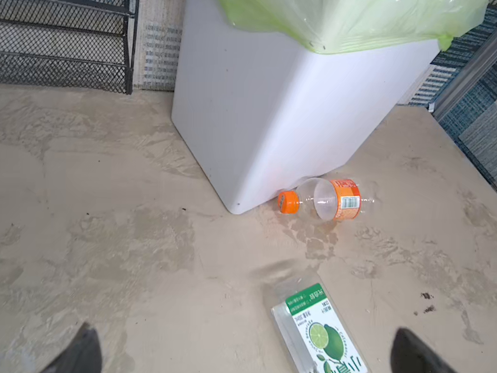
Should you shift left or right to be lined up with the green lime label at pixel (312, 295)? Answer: Right.
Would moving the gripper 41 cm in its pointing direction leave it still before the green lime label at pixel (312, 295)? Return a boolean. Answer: False
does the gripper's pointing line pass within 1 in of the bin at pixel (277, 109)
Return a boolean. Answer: False
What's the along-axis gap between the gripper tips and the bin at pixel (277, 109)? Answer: 23.4 cm.
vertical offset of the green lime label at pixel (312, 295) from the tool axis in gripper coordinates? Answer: Down by 20.0 cm.
